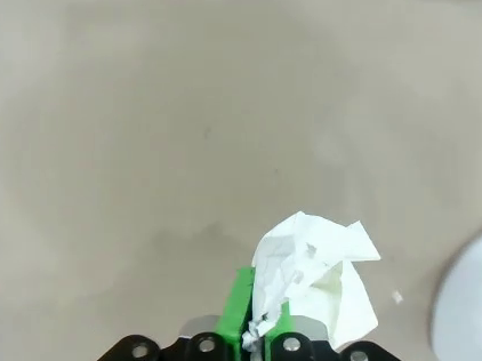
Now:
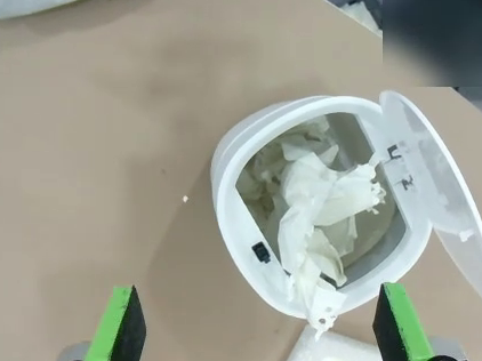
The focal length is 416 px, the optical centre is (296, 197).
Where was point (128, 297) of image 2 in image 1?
on the gripper
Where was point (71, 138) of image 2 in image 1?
[276, 173]
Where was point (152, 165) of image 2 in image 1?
[386, 249]
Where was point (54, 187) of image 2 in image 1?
[208, 245]
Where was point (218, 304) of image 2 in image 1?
out of view
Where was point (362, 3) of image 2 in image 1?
hidden
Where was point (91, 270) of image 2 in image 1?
out of view
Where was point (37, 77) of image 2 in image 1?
[247, 28]
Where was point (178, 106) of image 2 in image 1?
[457, 178]
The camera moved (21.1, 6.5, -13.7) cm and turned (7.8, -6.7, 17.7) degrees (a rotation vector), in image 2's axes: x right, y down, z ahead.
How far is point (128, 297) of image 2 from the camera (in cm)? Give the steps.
Match in image 1: it moves with the camera, so can't triangulate
Depth ≈ 12.5 cm
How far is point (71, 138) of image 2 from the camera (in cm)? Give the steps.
Match in image 1: (276, 173)
Lens distortion: too large to triangulate
Depth ≈ 32.5 cm
